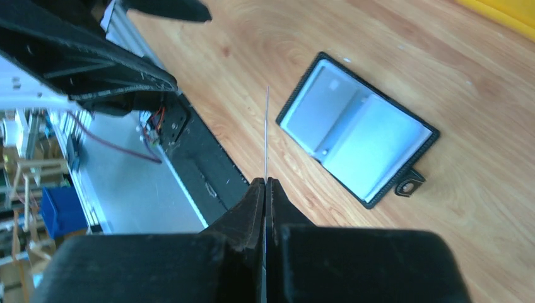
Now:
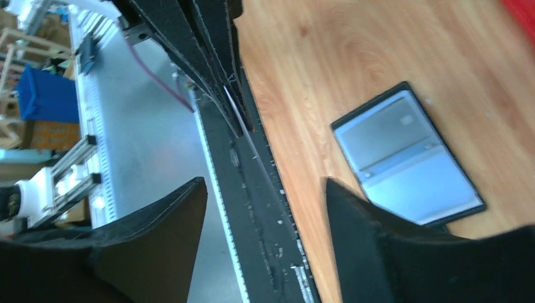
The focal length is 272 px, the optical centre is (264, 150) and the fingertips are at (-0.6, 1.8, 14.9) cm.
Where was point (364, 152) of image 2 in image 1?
[313, 132]
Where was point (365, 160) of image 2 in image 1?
[317, 139]
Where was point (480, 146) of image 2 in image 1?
[407, 77]
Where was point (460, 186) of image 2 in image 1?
[406, 123]
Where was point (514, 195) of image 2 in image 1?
[458, 109]
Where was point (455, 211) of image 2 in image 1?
[414, 150]
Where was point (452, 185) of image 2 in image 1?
[398, 126]
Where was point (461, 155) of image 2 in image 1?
[394, 94]
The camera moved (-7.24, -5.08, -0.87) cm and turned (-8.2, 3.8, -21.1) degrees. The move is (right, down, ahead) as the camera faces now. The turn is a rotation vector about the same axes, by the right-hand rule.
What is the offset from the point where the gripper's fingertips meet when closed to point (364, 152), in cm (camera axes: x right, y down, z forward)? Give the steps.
In image 1: (313, 132)
Lens distortion: small
With the camera's turn undone = (313, 132) rotated by (8.2, -3.8, 21.1) degrees = (306, 109)
Parallax in x = 306 − 364 = -58 px
Pixels from centre = 306 − 264 = 42 px
Depth = (focal length × move right − pixels from centre × move ahead) ÷ parallax = (272 × (-7.24) − 42 × (-0.87)) ÷ (-58) = (-1969.28 − (-36.54)) ÷ (-58) = -1932.74 ÷ (-58) = 33.3 cm
Right of the camera = (x − centre x) × depth ÷ focal length = (364 − 264) × 33.3 ÷ 272 = 12.2 cm
Down from the camera = (y − centre y) × depth ÷ focal length = (152 − 150) × 33.3 ÷ 272 = 0.2 cm
From the fingertips = (right, down, depth) − fingertips = (12.2, 0.2, 33.3) − (-0.6, 1.8, 14.9) = (12.8, -1.6, 18.4) cm
Between the fingers? no
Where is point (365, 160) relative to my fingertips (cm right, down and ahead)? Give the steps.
In image 1: (317, 139)
Lens distortion: small
With the camera's turn undone = (317, 139) rotated by (8.2, -3.8, 21.1) degrees = (307, 117)
Parallax in x = 307 − 365 = -58 px
Pixels from centre = 307 − 264 = 43 px
Depth = (focal length × move right − pixels from centre × move ahead) ÷ parallax = (272 × (-7.24) − 43 × (-0.87)) ÷ (-58) = (-1969.28 − (-37.41)) ÷ (-58) = -1931.87 ÷ (-58) = 33.3 cm
Right of the camera = (x − centre x) × depth ÷ focal length = (365 − 264) × 33.3 ÷ 272 = 12.4 cm
Down from the camera = (y − centre y) × depth ÷ focal length = (160 − 150) × 33.3 ÷ 272 = 1.2 cm
From the fingertips = (right, down, depth) − fingertips = (12.4, 1.2, 33.3) − (-0.6, 1.8, 14.9) = (13.0, -0.6, 18.4) cm
Between the fingers? no
